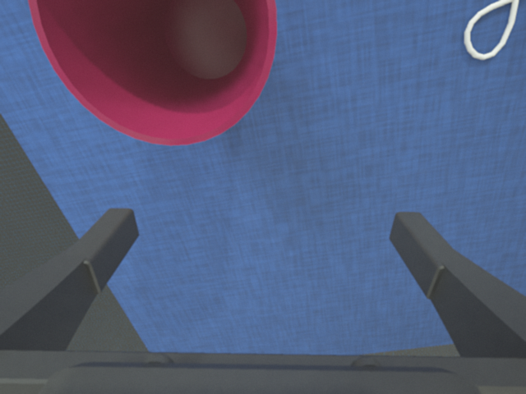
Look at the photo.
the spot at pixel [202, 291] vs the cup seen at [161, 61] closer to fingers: cup seen at [161, 61]
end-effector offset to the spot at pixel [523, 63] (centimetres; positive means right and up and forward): (+19.3, +4.7, +14.8)
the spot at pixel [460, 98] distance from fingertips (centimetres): 21.5
